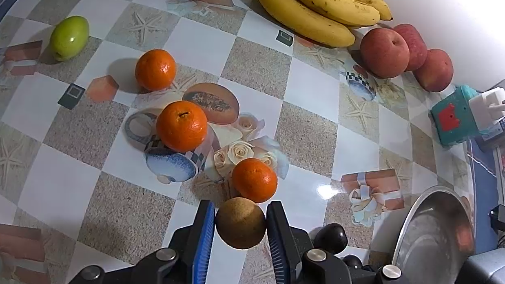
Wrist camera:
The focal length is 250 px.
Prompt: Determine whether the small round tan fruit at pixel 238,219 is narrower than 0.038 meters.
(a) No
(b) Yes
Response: (b)

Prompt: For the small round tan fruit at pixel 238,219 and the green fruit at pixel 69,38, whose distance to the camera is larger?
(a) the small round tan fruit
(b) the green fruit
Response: (b)

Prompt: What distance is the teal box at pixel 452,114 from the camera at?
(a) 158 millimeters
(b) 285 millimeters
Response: (b)

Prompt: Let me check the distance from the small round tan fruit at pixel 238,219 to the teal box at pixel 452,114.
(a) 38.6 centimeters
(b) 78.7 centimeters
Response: (a)

